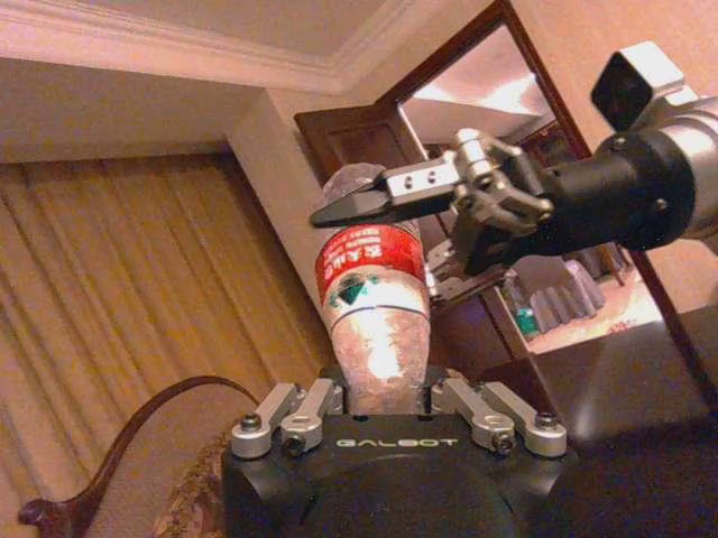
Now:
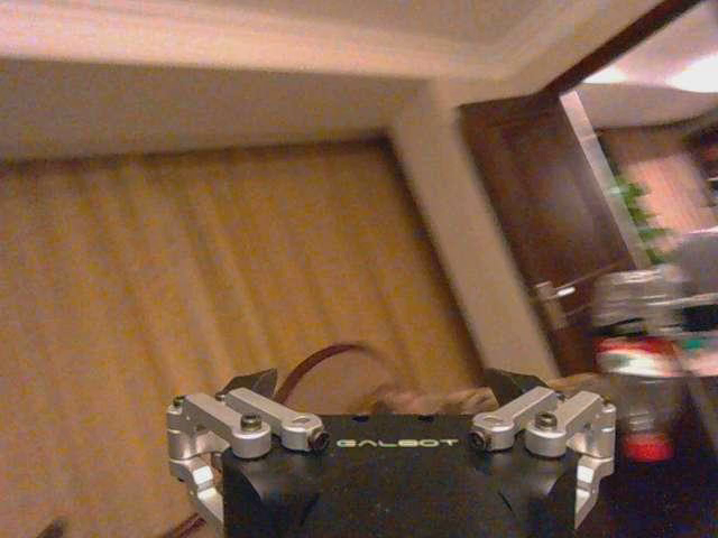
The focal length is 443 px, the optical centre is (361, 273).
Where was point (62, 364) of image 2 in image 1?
out of view
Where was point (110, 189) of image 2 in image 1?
out of view
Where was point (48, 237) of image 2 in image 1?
out of view
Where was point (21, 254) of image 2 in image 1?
out of view
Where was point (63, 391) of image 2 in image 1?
out of view
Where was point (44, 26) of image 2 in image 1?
out of view
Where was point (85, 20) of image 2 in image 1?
out of view
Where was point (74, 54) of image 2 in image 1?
out of view
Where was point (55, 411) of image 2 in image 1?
out of view
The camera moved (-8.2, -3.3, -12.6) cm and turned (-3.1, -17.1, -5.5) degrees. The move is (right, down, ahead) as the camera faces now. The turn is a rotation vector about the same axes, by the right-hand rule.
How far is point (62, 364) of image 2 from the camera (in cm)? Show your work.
Same point in image 1: out of view, so can't triangulate
Depth by eye ≈ 141.7 cm
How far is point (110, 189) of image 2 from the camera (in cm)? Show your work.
Same point in image 1: out of view, so can't triangulate
Depth by eye ≈ 167.4 cm
